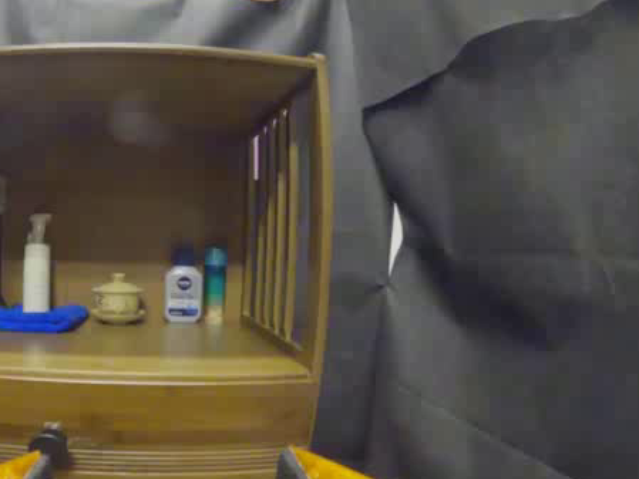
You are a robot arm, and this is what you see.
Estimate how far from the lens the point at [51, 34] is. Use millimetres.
941 millimeters
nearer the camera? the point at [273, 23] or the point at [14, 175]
the point at [14, 175]
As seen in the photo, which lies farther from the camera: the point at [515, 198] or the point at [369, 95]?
the point at [369, 95]
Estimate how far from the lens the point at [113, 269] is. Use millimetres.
708 millimeters
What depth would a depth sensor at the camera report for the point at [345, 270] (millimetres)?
1152 millimeters
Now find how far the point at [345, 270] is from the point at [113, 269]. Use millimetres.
603 millimeters
